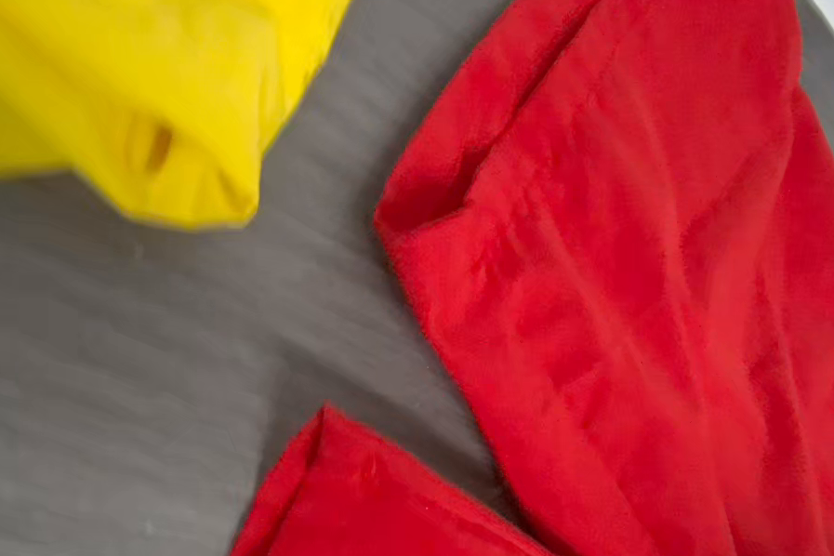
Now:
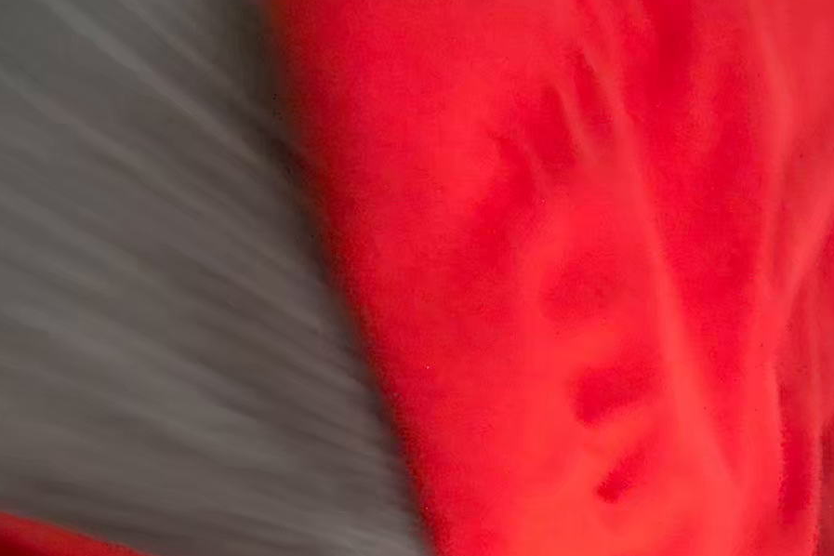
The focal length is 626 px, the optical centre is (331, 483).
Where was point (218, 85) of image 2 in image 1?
[347, 241]
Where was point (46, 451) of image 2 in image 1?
[294, 387]
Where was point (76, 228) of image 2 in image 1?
[301, 302]
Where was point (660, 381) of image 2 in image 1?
[588, 337]
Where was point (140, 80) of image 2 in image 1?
[319, 246]
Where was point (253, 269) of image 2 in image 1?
[368, 310]
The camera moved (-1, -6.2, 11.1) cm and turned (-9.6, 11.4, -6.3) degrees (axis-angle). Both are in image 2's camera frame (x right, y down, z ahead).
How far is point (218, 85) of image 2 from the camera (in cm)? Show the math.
Match in image 1: (347, 241)
Lens distortion: small, but non-square pixels can throw off triangulation
Depth ≈ 8.3 cm
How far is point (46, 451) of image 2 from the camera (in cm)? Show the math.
Match in image 1: (294, 387)
Lens distortion: small
With the camera's turn undone = (294, 387) rotated by (9.6, -11.4, 6.3) degrees = (179, 260)
Parallax in y = 260 - 451 = -191 px
Pixels from centre = 260 - 483 = -223 px
Depth = (focal length · move down - pixels from centre · move ahead) / parallax = (626 · (-6.2) - (-223) · 11.1) / (-191) = (-3881.2 - (-2475.3)) / (-191) = -1405.9 / (-191) = 7.4 cm
